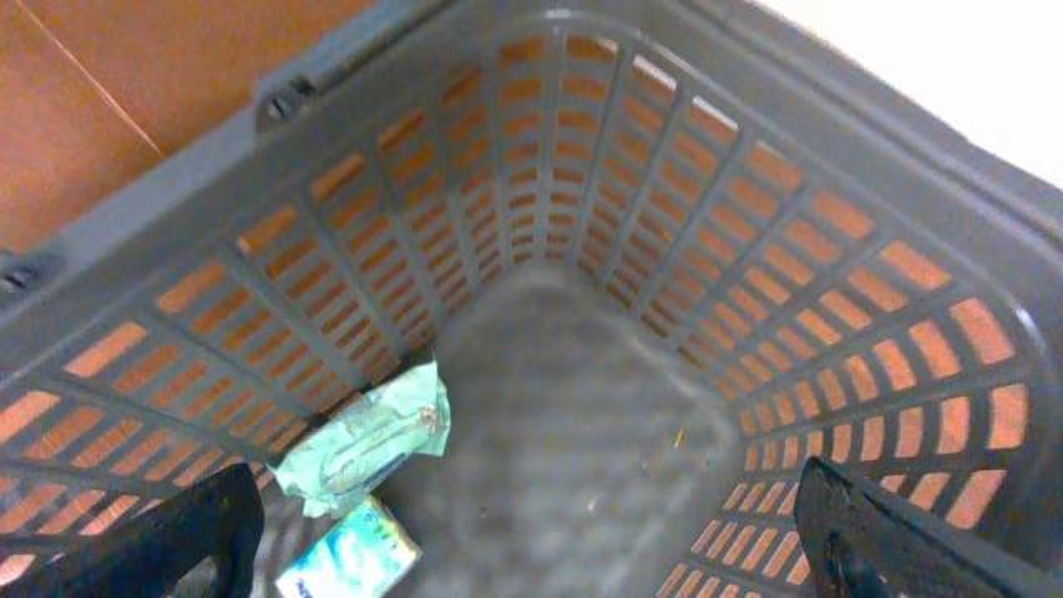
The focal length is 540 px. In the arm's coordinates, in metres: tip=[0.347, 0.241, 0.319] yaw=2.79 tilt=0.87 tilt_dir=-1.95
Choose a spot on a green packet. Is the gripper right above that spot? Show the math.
Green packet: at (392, 426)
Where the gripper would land: (516, 525)
Gap right in the picture ≈ -0.081 m
Gap up in the picture ≈ 0.059 m
Picture right, in the arm's axes = (cos(yaw), sin(yaw)) = (cos(2.79), sin(2.79)) = (-0.939, 0.344)
Picture up, in the arm's axes = (-sin(yaw), cos(yaw)) = (-0.344, -0.939)
Move = gap right × picture right + gap up × picture up = -0.081 × (-0.939, 0.344) + 0.059 × (-0.344, -0.939) = (0.056, -0.083) m
New position = tip + move = (0.347, 0.241) + (0.056, -0.083) = (0.403, 0.158) m
Length of the move = √(0.056² + (-0.083)²) = 0.100 m
Lined up (within 0.02 m)? 0.100 ≥ 0.02, so no
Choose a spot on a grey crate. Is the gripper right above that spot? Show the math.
Grey crate: at (640, 143)
Where the gripper would land: (516, 525)
Gap right in the picture ≈ 0.062 m
Gap up in the picture ≈ 0.186 m
Picture right, in the arm's axes = (cos(yaw), sin(yaw)) = (cos(2.79), sin(2.79)) = (-0.939, 0.344)
Picture up, in the arm's axes = (-sin(yaw), cos(yaw)) = (-0.344, -0.939)
Move = gap right × picture right + gap up × picture up = 0.062 × (-0.939, 0.344) + 0.186 × (-0.344, -0.939) = (-0.122, -0.153) m
New position = tip + move = (0.347, 0.241) + (-0.122, -0.153) = (0.225, 0.088) m
Length of the move = √((-0.122)² + (-0.153)²) = 0.196 m
Lined up (within 0.02 m)? 0.196 ≥ 0.02, so no
